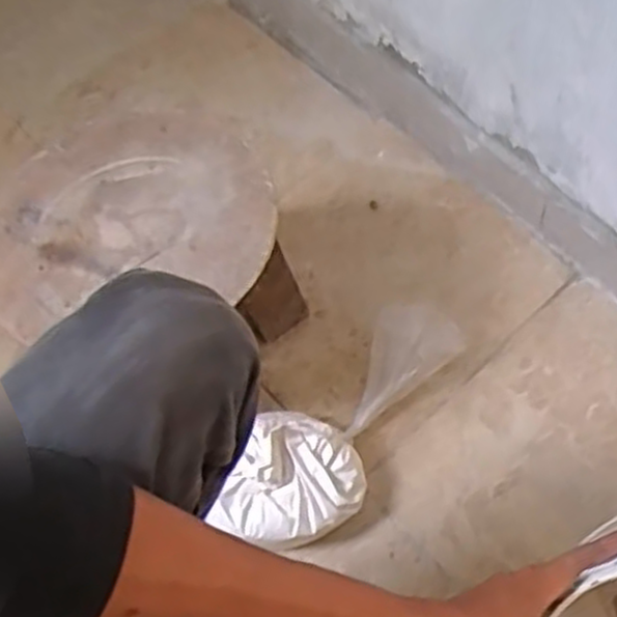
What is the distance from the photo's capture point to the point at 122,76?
98.3 centimetres

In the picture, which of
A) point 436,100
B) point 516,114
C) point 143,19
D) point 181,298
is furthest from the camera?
point 143,19

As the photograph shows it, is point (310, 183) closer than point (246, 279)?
No

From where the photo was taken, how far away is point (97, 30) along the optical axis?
1027mm

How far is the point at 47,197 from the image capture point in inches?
28.08

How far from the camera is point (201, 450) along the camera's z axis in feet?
1.42

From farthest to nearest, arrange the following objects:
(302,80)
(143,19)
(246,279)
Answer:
(143,19)
(302,80)
(246,279)

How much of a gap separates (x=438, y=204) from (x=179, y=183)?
275 mm

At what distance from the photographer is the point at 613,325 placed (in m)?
0.73

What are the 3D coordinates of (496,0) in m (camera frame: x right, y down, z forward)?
(0.156, -0.256, 0.636)

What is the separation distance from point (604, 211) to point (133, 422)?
473 millimetres

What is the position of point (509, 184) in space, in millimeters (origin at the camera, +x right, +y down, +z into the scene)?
(210, -130, 794)

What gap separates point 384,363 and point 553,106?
0.28m

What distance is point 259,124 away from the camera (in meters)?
0.91

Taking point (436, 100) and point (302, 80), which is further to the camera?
point (302, 80)

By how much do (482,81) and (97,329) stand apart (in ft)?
1.47

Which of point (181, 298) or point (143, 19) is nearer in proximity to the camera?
point (181, 298)

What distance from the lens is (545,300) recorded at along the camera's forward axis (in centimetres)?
75.4

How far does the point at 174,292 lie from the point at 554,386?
0.41m

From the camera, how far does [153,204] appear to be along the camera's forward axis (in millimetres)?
696

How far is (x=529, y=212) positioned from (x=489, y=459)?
0.843 ft

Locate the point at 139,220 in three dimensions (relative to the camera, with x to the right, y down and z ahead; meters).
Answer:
(-0.138, -0.075, 0.695)

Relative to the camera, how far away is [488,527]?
68.0 centimetres
